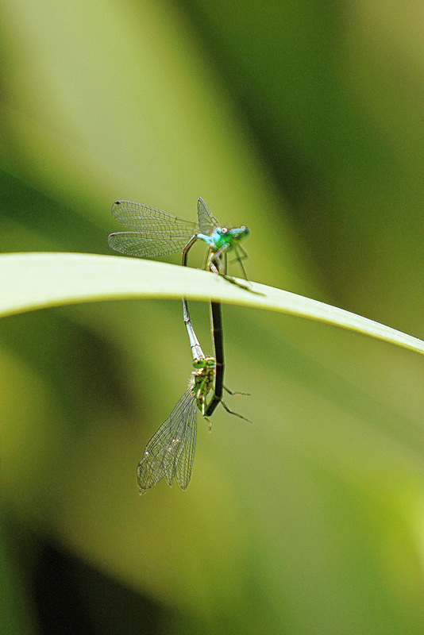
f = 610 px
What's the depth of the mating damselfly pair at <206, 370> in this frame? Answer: 10.1 cm
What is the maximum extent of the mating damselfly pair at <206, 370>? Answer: 4.9 cm
